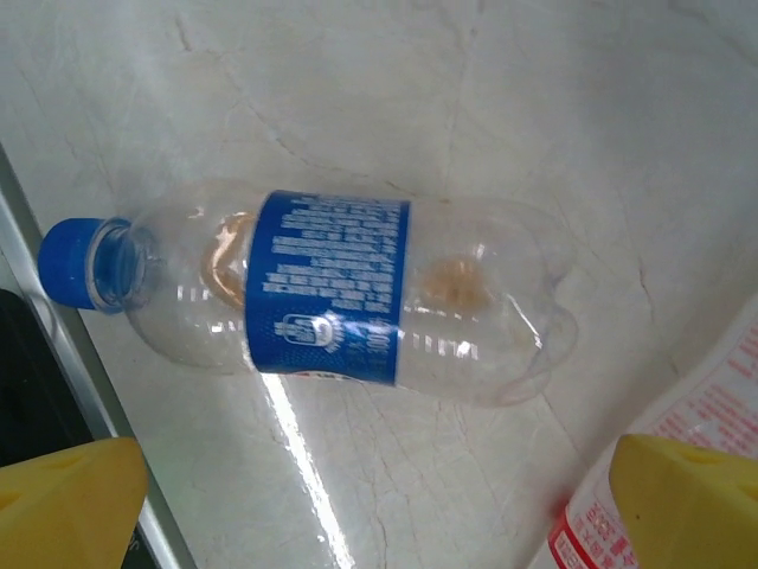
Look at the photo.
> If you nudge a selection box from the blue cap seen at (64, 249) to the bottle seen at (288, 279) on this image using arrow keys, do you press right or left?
right
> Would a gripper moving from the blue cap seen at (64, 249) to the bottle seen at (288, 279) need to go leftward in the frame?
no
